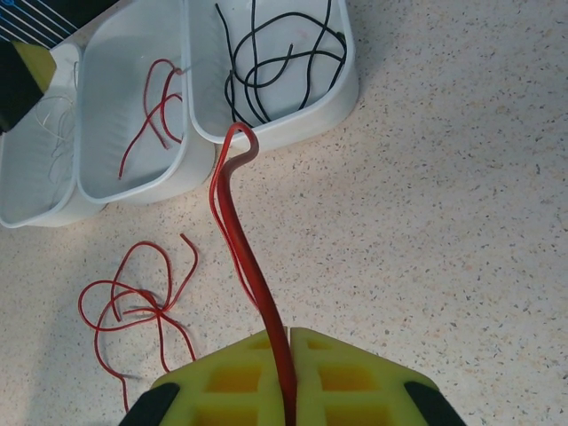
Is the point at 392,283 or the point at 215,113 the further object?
the point at 215,113

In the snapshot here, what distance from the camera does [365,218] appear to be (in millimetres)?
307

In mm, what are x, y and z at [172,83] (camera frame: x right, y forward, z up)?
(-146, 447, 172)

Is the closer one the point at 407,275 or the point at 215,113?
the point at 407,275

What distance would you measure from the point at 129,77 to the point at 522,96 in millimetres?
464

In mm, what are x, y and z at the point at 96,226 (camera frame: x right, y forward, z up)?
(-253, 462, -14)

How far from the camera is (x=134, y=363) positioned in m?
0.388

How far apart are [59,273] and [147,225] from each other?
17.0cm

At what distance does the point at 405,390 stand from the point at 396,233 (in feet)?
0.800

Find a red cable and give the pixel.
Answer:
(240,240)

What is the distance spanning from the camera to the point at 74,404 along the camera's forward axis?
0.415m

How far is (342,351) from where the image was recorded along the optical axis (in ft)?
0.249

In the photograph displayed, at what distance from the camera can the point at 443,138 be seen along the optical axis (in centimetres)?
29.2

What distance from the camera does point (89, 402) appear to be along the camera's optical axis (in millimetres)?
406

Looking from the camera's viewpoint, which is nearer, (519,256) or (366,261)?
(519,256)

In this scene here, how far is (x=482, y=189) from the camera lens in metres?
0.271

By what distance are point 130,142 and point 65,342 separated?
273mm

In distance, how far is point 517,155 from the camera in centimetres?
26.5
